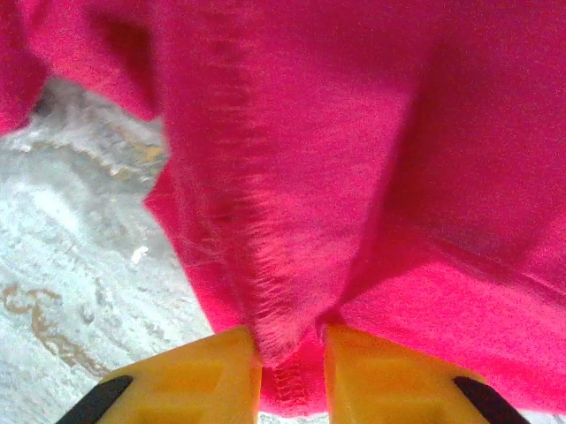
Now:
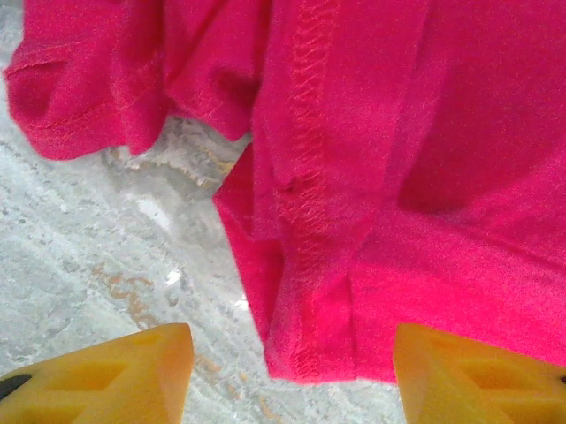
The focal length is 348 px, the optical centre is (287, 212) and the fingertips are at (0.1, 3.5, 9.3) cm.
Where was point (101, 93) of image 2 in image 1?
out of view
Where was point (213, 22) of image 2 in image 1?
out of view
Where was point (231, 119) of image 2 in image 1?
[136, 94]
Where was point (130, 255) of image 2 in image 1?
[28, 262]
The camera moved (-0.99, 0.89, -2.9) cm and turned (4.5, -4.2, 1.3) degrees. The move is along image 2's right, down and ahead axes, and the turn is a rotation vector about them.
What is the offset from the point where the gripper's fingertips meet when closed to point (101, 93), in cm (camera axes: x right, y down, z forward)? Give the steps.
Match in image 1: out of view, so can't triangulate
Estimated depth: about 11.3 cm
Right of the camera = (x - centre x) * depth / focal length = (101 - 287) * 11.3 / 348 = -6.0 cm
Down from the camera = (y - centre y) * depth / focal length = (93 - 212) * 11.3 / 348 = -3.9 cm
Offset = (right, down, depth) - fingertips = (-6.0, -3.9, 11.3) - (0.1, 3.5, 9.3) = (-6.1, -7.4, 2.0) cm
Between the fingers? no
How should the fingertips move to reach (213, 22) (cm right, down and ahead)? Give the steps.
Match in image 1: out of view, so can't triangulate
Estimated depth: about 9.4 cm
Right of the camera = (x - centre x) * depth / focal length = (213 - 287) * 9.4 / 348 = -2.0 cm
Down from the camera = (y - centre y) * depth / focal length = (22 - 212) * 9.4 / 348 = -5.1 cm
Offset = (right, down, depth) - fingertips = (-2.0, -5.1, 9.4) - (0.1, 3.5, 9.3) = (-2.1, -8.6, 0.1) cm
Between the fingers? no
